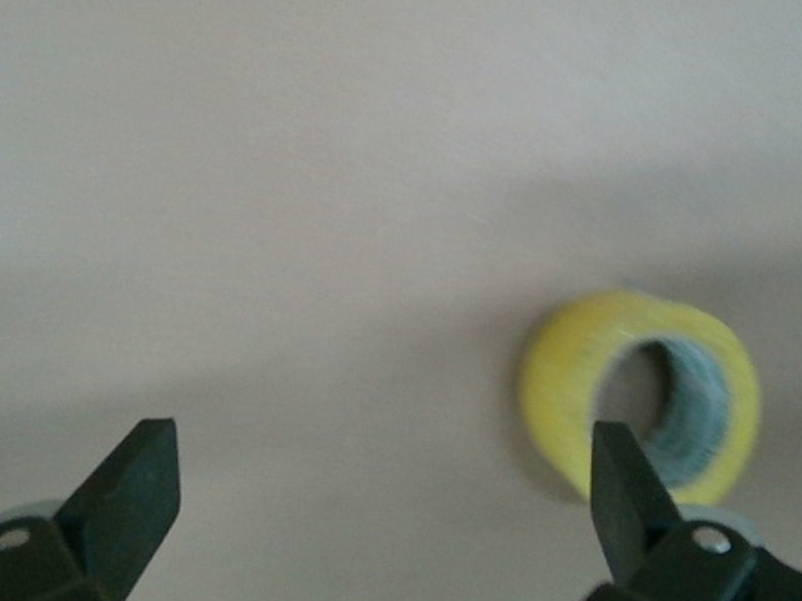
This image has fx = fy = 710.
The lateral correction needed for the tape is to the right.
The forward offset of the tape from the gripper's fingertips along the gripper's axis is 18 cm.
